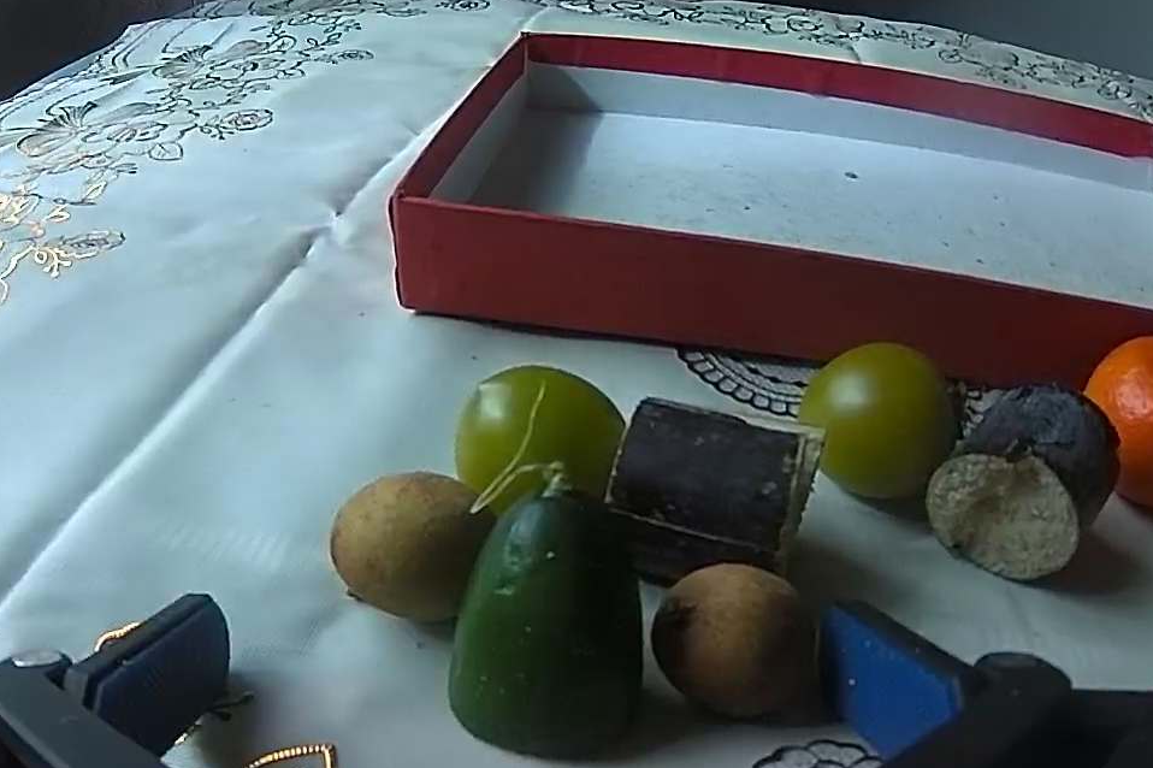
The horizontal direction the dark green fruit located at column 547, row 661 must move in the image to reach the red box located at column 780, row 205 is right.
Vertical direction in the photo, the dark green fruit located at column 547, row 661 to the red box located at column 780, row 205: up.
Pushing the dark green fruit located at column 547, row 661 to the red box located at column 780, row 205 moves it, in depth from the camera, farther
